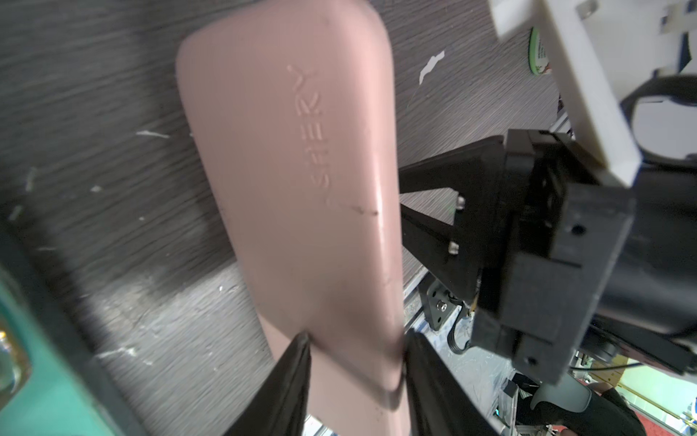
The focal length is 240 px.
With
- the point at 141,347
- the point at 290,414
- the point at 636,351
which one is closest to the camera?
the point at 290,414

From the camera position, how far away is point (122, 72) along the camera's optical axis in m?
0.08

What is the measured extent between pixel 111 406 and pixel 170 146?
0.343 ft

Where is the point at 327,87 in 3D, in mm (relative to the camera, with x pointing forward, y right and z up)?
(54, -6, 26)

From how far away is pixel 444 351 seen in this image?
30.1cm

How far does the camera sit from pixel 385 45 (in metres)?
0.05

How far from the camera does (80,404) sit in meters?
0.09

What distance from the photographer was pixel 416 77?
0.17 meters

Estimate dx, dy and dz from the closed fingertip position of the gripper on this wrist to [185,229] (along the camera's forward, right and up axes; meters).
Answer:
(0.009, -0.073, 0.043)

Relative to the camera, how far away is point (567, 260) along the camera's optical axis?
2.75 inches

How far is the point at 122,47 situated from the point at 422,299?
24.9 cm

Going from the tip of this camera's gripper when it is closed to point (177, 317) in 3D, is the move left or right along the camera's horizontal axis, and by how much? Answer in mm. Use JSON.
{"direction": "left", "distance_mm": 81}

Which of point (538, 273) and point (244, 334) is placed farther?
point (244, 334)

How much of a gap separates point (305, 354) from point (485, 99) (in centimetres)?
25.1

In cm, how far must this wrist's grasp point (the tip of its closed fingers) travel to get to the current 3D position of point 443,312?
18.9

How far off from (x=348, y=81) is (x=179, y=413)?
0.17 m

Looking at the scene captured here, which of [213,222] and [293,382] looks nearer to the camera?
[293,382]

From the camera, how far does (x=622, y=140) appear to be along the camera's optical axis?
0.236ft

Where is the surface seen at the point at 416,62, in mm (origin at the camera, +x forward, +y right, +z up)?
(166, 43, 94)

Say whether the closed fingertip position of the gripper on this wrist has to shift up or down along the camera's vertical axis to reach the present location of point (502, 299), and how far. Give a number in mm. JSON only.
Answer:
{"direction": "up", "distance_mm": 22}

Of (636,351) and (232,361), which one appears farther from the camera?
(636,351)

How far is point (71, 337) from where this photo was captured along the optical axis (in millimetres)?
89

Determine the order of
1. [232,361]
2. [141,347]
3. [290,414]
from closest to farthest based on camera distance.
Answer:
[290,414] → [141,347] → [232,361]

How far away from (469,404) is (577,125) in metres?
0.09

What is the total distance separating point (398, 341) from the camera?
3.07 inches

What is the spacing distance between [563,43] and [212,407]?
217 millimetres

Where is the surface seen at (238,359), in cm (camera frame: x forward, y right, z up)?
(13.6, -6.5, -7.8)
